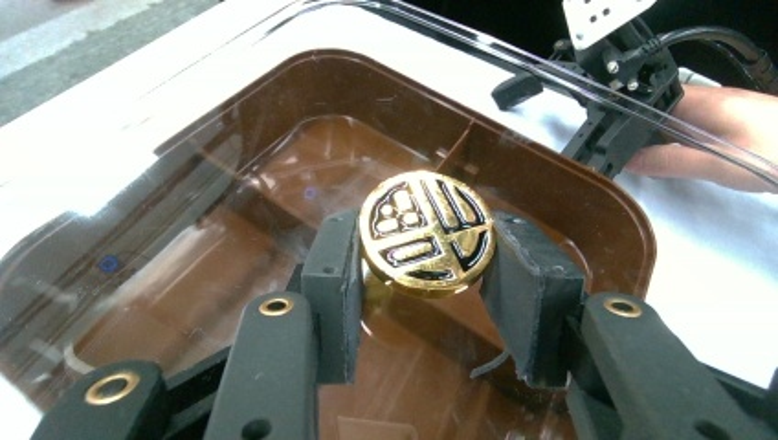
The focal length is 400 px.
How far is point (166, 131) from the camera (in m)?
0.303
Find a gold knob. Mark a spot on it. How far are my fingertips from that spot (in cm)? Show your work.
Where the fingertips would meet: at (423, 246), depth ≈ 11.4 cm
Gold knob: at (426, 230), depth ≈ 9.6 cm
Forward = object depth - fingertip depth = 9.6 - 11.4 = -1.8 cm
Right of the fingertips ≈ -0.1 cm
Down from the fingertips ≈ -0.5 cm
Distance = sqrt(forward^2 + right^2 + down^2) = sqrt((-1.8)^2 + (-0.1)^2 + (-0.5)^2) = 1.9 cm
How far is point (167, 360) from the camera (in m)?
0.213
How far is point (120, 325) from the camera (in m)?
0.220
